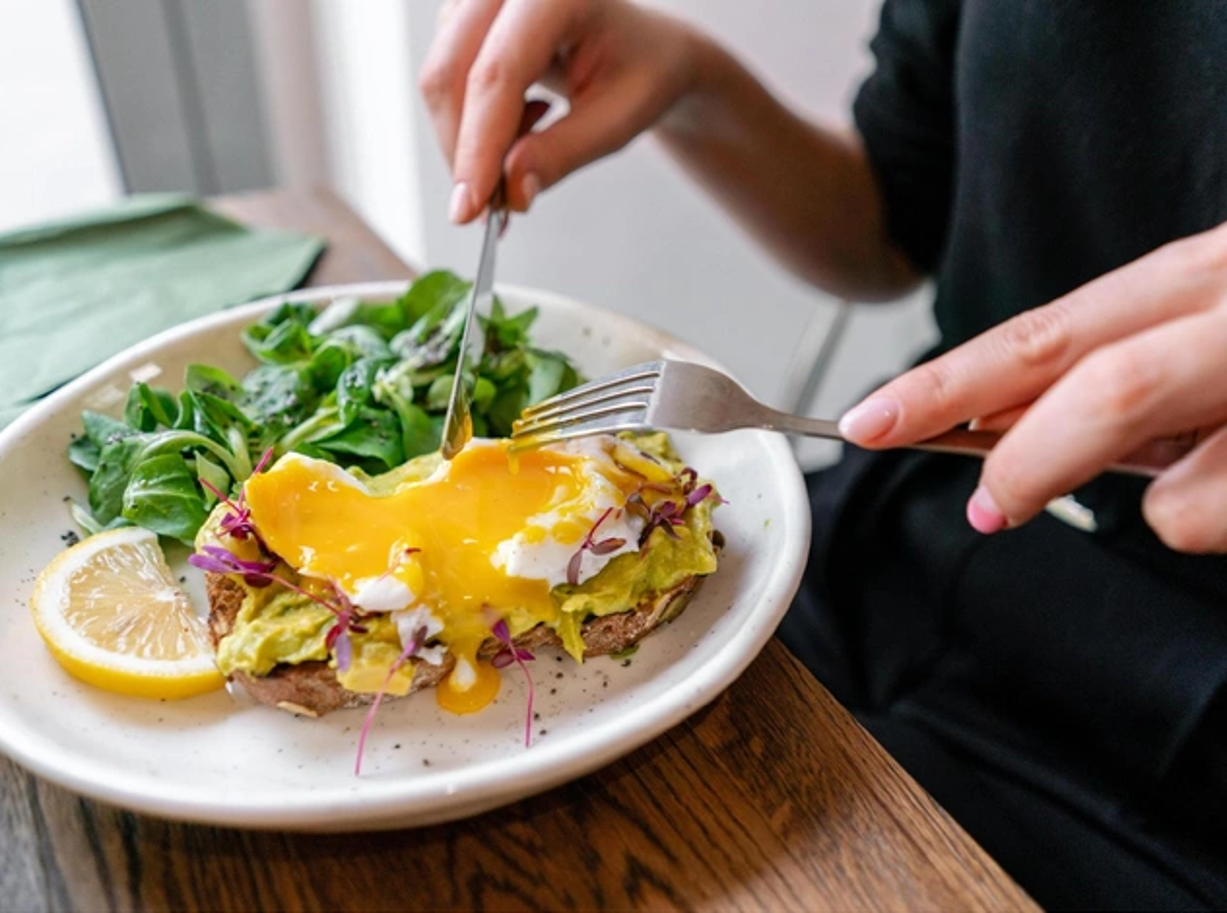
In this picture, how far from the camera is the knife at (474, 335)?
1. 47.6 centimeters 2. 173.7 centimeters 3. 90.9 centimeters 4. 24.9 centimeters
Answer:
1. 47.6 centimeters
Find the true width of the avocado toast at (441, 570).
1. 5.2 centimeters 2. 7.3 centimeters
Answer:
2. 7.3 centimeters
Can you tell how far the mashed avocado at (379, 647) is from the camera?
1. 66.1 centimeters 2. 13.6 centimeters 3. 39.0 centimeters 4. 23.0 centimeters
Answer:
3. 39.0 centimeters
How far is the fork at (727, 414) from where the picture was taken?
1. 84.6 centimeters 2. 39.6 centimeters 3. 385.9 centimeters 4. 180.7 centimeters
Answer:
2. 39.6 centimeters
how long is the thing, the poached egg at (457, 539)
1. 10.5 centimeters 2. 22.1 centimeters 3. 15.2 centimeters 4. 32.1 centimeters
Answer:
1. 10.5 centimeters
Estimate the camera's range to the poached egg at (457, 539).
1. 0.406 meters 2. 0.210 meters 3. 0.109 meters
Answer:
1. 0.406 meters
